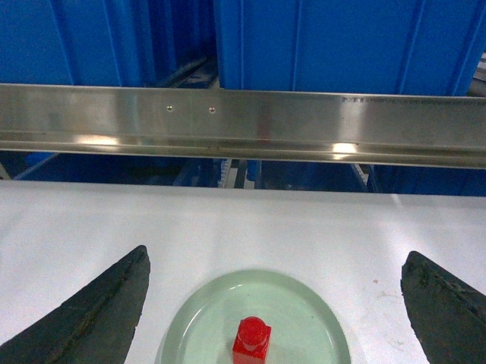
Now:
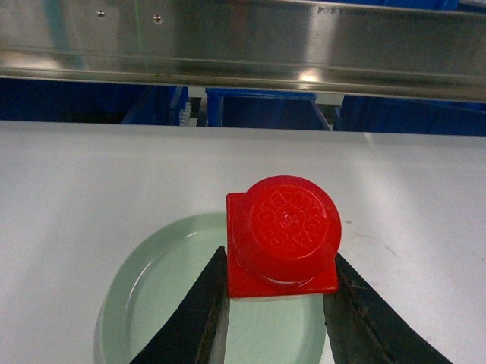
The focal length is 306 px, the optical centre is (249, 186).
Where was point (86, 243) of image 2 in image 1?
[147, 291]
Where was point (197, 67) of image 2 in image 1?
[241, 143]
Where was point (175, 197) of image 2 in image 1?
[220, 253]
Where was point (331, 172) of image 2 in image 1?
[359, 232]
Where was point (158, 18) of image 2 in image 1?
[212, 109]
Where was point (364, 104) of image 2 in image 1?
hidden
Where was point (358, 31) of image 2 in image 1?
[378, 114]
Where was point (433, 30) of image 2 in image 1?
[446, 112]
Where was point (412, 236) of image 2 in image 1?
hidden
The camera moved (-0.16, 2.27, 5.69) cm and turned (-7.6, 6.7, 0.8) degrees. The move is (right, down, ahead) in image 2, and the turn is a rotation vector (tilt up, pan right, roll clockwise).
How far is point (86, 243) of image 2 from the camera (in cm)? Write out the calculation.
Match in image 1: (147, 291)
Lens distortion: small
Without the rotation = (147, 291) rotated by (7.6, -6.7, -0.8) degrees = (111, 253)
Disparity in x = 111 - 86 = 25 px
Pixels from centre = 111 - 249 = -138 px
Depth = (focal length * move right - pixels from centre * move ahead) / disparity = (306 * (-0.16) - (-138) * 5.69) / 25 = (-48.96 - (-785.22)) / 25 = 736.26 / 25 = 29.5 cm
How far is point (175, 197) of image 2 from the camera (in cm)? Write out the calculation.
Match in image 1: (220, 253)
Lens distortion: small
Without the rotation = (220, 253) rotated by (7.6, -6.7, -0.8) degrees = (185, 213)
Disparity in y = 213 - 197 = 16 px
Pixels from centre = 213 - 186 = 27 px
Depth = (focal length * move down - pixels from centre * move ahead) / disparity = (306 * 2.27 - 27 * 5.69) / 16 = (694.62 - 153.63) / 16 = 540.99 / 16 = 33.8 cm
